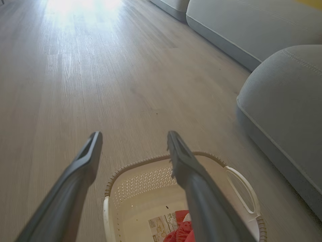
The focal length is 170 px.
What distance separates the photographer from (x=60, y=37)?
1.099 meters

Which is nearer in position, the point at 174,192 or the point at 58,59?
the point at 174,192

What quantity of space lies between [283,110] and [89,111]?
2.207 feet

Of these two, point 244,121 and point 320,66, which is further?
point 244,121

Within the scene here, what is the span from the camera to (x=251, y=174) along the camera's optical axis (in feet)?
1.963

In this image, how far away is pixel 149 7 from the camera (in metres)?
1.916

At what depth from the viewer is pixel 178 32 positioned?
145.0 cm

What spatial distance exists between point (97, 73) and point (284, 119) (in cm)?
83.4

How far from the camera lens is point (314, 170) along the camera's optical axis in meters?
0.462

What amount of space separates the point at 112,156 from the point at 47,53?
872 mm

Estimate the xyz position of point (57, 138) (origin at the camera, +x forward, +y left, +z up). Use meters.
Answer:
(0.553, 0.379, -0.065)

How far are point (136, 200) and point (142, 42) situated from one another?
1.120m

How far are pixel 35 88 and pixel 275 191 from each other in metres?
1.048

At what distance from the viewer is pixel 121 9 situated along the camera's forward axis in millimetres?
1761

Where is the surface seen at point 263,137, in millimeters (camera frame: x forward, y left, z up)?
(584, -338, -55)

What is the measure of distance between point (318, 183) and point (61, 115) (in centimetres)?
85.2

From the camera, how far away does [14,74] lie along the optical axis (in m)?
0.748

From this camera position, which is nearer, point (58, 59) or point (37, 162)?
point (37, 162)

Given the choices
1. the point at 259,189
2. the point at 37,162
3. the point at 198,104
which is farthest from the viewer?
the point at 198,104

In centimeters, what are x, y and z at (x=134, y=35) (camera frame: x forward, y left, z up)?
(129.3, 21.6, 70.2)

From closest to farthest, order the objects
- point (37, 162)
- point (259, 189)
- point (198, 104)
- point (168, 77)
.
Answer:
point (37, 162) < point (259, 189) < point (198, 104) < point (168, 77)

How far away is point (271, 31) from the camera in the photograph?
890mm

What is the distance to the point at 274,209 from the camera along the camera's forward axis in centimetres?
52.8
